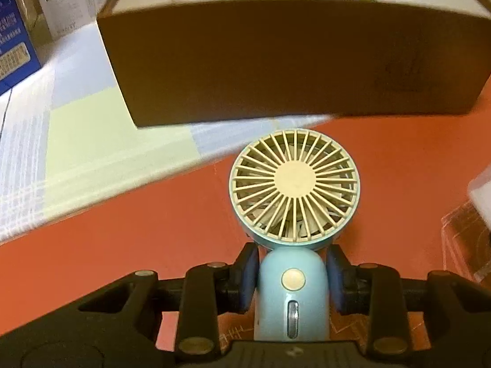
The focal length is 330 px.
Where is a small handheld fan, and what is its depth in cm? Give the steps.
Location: (294, 182)
Edges: (229, 187), (359, 190)
Span in the image = √((359 - 229)² + (190 - 187)²) = 130 px
Physical span ≈ 6.0 cm
Depth = focal length × physical span / span in the image = 330 × 6.0 / 130 = 15.2 cm
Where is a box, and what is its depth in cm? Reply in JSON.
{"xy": [213, 28], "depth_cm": 20.7}
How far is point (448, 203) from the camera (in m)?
0.254
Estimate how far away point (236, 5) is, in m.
0.195
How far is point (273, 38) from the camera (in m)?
0.221
